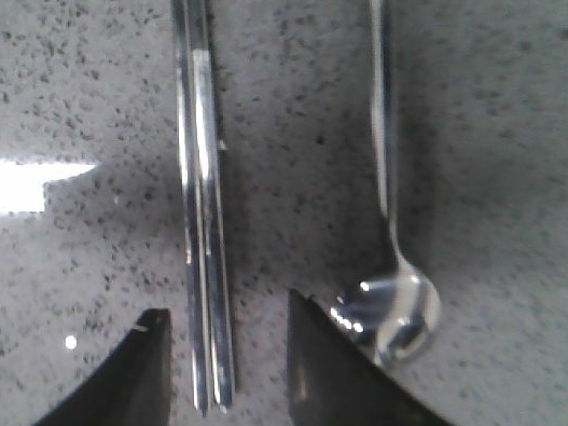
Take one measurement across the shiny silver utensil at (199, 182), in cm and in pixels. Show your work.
Actual size ≈ 1.1 cm
Edge pixels: (184, 183), (218, 181)
Size in pixels = √((218 - 184)² + (183 - 181)²) = 34 px
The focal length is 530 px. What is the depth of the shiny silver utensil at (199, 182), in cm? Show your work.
Distance = focal length · actual size / size in pixels = 530 · 1.1 / 34 = 17.1 cm
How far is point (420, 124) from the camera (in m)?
0.163
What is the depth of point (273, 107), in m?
0.158
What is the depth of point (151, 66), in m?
0.153
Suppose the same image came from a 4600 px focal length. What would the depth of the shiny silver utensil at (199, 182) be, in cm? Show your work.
Distance = focal length · actual size / size in pixels = 4600 · 1.1 / 34 = 148.8 cm
